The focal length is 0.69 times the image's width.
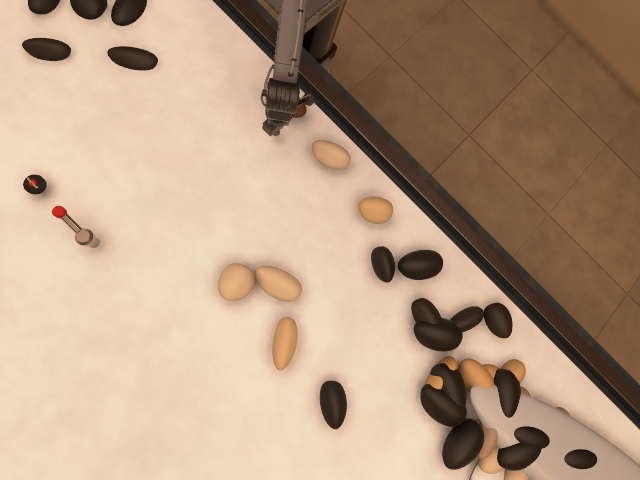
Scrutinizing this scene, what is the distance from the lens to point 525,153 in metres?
2.437

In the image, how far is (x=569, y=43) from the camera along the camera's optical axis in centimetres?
263.2

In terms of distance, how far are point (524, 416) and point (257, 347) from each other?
0.721m

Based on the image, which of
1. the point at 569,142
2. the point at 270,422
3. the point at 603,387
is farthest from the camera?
the point at 569,142

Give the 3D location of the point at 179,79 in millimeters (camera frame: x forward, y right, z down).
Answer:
(1219, -384, -439)

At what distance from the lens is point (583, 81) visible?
8.526 ft

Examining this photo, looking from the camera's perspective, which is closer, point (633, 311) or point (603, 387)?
point (603, 387)

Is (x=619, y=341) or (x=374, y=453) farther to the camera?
(x=619, y=341)

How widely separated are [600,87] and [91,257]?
2835 millimetres

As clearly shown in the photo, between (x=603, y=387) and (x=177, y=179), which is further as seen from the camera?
(x=603, y=387)

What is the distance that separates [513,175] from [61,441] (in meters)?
2.282

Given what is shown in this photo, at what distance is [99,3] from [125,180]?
49.0cm

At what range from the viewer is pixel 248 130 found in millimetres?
1228

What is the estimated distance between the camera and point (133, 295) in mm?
1097

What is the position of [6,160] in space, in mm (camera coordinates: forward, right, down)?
(1101, -774, -196)

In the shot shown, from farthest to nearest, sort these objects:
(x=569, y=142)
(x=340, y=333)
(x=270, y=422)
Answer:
(x=569, y=142) > (x=340, y=333) > (x=270, y=422)

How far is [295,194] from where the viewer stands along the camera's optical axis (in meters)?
1.219

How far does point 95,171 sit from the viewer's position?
1.135 m

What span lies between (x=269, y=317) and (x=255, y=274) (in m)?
0.117

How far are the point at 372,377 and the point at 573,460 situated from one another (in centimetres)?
56.7

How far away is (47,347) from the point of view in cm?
104.2

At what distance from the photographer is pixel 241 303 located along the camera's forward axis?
113.9 centimetres

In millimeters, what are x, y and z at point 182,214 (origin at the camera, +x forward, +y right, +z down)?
(1154, -356, -66)
